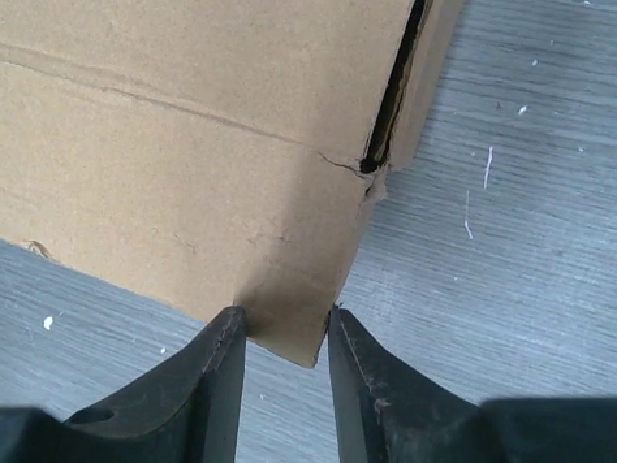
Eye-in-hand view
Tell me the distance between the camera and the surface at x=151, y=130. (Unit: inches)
5.7
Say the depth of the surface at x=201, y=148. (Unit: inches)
5.6
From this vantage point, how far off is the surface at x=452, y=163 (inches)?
8.4
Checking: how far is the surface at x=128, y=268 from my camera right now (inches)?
6.1
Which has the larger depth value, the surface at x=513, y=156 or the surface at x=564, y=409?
surface at x=513, y=156
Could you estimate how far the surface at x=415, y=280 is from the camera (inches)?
9.0
